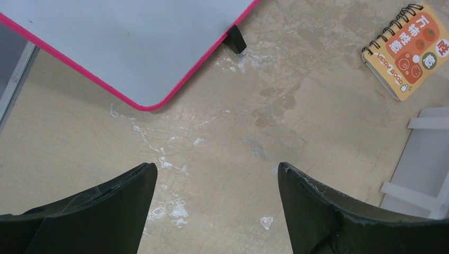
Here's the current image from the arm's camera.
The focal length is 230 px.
To be in the horizontal centre of the wrist-camera image, the whiteboard @ (136, 43) would need to be nudged to the right.
Direction to move the gripper sideways, toward the orange notebook: right.
